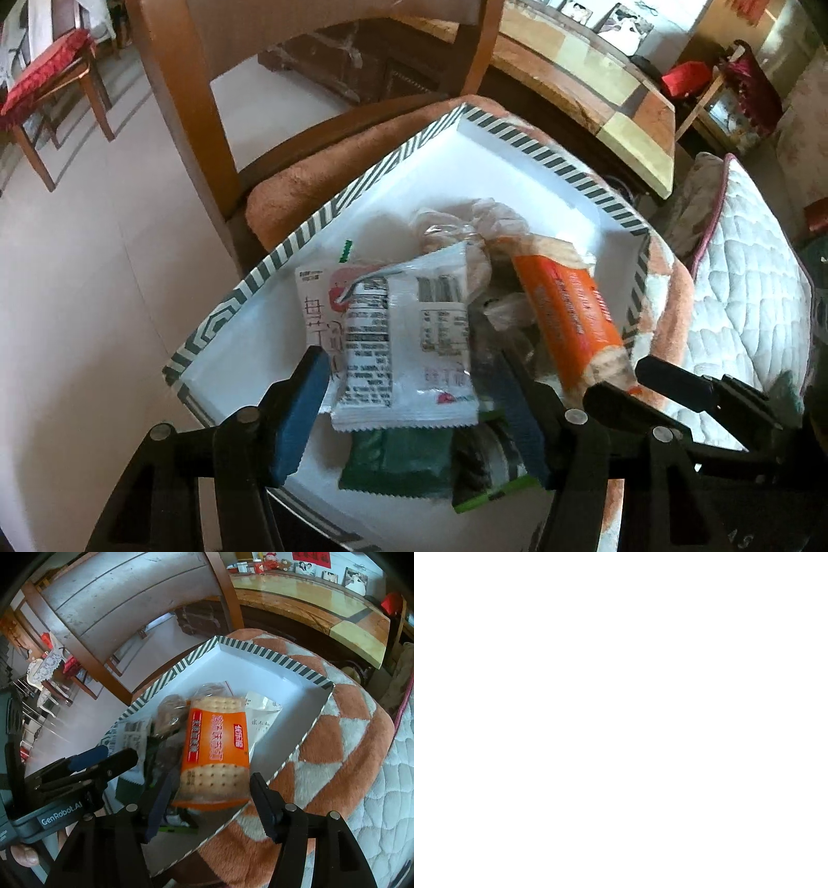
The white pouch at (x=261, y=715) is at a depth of 18 centimetres.
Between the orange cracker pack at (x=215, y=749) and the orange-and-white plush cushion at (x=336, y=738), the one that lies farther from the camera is the orange-and-white plush cushion.
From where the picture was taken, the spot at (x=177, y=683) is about 27 centimetres away.
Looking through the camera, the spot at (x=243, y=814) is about 15 centimetres away.
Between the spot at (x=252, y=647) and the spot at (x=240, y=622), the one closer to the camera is the spot at (x=252, y=647).
